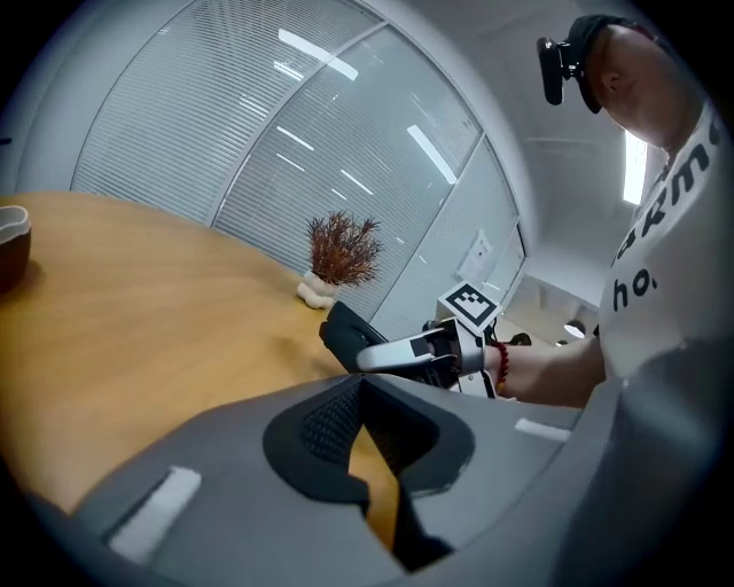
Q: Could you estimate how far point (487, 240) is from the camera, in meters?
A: Approximately 1.379 meters.
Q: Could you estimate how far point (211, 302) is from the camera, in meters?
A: Approximately 0.229 meters.
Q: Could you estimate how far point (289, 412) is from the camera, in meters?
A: Approximately 0.061 meters.
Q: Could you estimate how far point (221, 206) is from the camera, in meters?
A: Approximately 0.593 meters.
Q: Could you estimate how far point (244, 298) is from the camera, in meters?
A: Approximately 0.300 meters.
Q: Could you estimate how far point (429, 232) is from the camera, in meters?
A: Approximately 1.065 meters.
